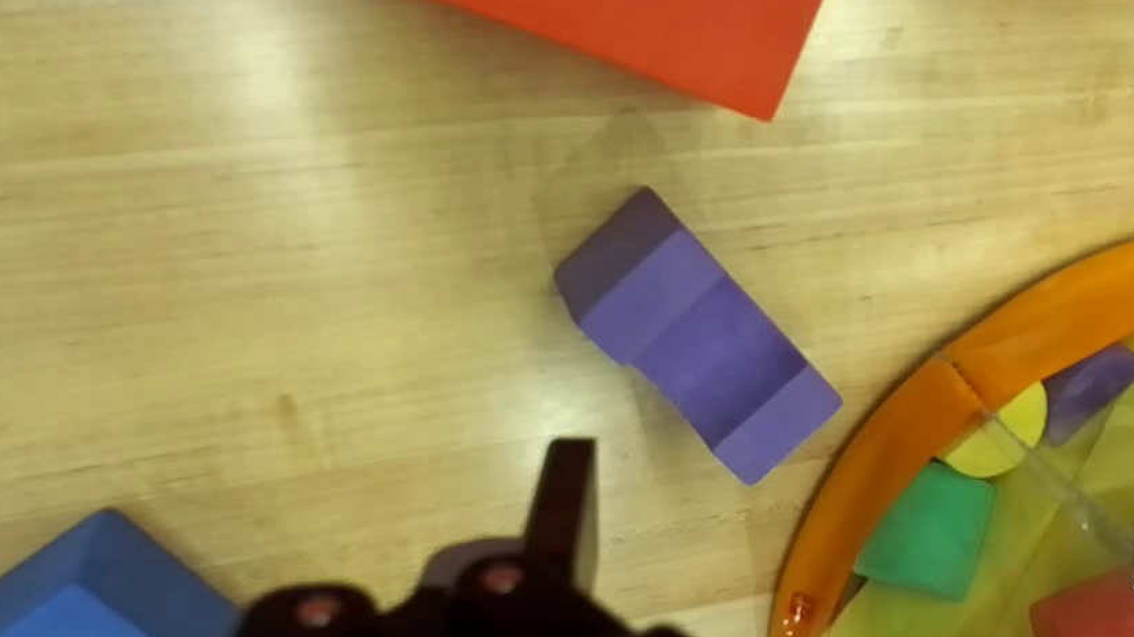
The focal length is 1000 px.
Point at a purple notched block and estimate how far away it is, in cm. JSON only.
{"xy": [657, 302], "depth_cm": 25.7}
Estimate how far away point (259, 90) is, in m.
0.247
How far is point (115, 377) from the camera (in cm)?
26.8
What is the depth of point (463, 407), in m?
0.300
